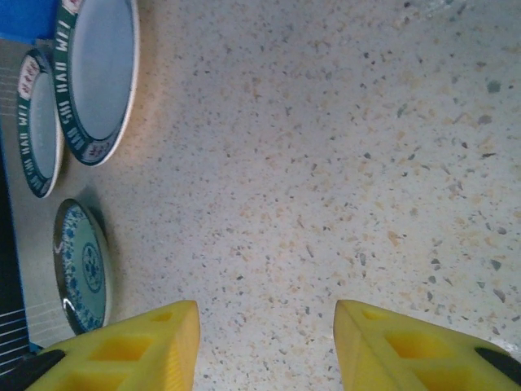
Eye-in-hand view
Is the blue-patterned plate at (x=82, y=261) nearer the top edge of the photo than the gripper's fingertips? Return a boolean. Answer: True.
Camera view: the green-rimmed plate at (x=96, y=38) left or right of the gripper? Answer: Left.
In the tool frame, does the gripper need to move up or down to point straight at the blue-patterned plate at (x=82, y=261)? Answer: Down.
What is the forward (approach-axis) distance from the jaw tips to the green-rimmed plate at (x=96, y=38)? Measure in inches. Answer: 9.9 in.
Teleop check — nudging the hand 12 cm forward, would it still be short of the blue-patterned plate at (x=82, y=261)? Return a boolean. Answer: True
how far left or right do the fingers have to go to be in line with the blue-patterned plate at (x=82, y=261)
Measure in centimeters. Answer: Left by 20.3 cm.
